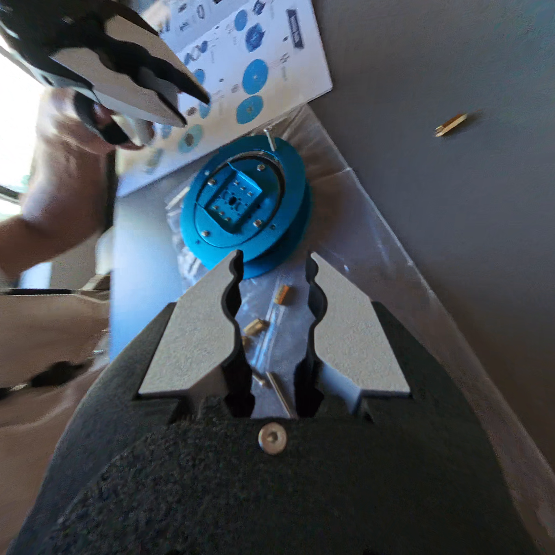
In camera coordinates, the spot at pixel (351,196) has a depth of 173 millimetres.
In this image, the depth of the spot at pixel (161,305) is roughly 227 millimetres.
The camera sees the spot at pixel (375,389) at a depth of 62 millimetres.
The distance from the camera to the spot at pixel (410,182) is 158 millimetres.
